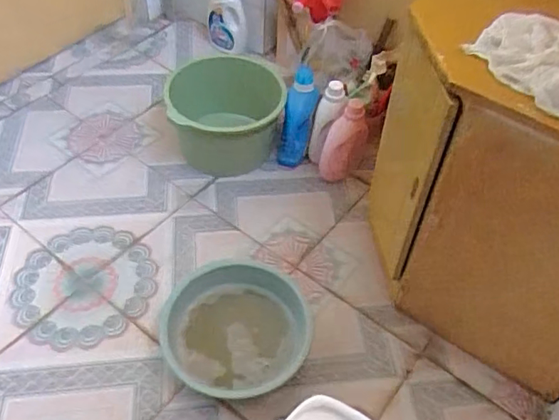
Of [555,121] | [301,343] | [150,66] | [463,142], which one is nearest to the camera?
[555,121]

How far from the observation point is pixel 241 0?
206.6 cm

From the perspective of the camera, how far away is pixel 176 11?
92.88 inches

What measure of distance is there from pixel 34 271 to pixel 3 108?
2.453 feet

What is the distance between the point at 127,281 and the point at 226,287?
0.283 metres

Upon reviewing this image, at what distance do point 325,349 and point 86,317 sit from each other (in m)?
0.613

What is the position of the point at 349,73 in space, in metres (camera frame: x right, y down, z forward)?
(0.234, -0.451, 1.770)

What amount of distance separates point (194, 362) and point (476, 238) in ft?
2.301

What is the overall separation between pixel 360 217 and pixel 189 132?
1.936 feet

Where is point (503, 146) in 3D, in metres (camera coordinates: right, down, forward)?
(0.390, -0.110, 0.929)

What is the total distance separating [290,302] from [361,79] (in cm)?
76.1

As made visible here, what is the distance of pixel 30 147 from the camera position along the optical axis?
71.31 inches

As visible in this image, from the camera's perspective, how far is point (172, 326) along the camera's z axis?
1363mm

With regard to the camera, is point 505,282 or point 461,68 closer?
point 461,68

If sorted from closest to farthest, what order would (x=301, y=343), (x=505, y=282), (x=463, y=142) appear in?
(x=463, y=142) < (x=505, y=282) < (x=301, y=343)

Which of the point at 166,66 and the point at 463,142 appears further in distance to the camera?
the point at 166,66

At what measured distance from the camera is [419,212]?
4.036 ft

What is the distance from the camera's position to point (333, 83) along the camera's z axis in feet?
5.263

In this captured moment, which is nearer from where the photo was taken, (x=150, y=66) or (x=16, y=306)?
(x=16, y=306)

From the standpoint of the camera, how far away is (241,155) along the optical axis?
64.50 inches

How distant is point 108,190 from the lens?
169.4 cm

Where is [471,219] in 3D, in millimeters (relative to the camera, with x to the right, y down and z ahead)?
(397, 20, 1114)

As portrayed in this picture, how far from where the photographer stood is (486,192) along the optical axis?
1035 mm
